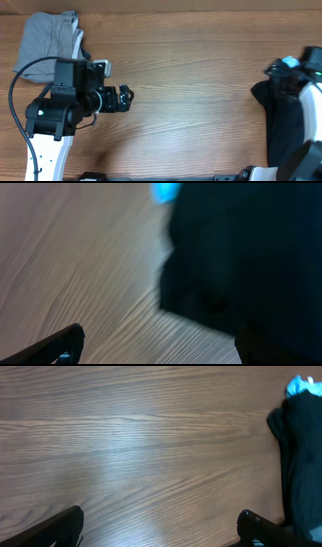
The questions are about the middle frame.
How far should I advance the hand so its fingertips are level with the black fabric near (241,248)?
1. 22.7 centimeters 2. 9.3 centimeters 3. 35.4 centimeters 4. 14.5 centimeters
2.
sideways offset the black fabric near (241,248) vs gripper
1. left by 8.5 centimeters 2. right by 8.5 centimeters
2.
